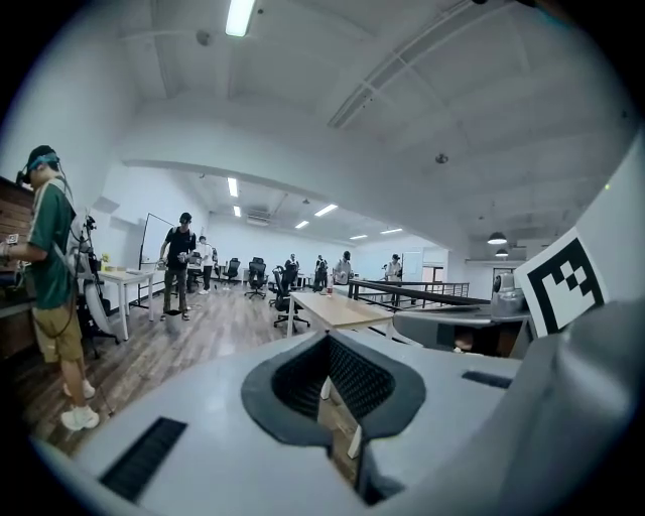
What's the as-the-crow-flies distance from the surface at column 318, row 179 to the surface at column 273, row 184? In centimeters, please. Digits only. 65
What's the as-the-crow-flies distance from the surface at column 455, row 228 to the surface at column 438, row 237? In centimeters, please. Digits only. 124
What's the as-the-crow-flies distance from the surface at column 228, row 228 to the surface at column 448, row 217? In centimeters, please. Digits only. 801
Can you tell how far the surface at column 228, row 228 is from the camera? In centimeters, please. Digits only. 560
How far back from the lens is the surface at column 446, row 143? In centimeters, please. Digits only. 202
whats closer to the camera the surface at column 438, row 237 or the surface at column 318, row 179 surface at column 318, row 179
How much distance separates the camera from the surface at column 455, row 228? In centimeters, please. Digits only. 414
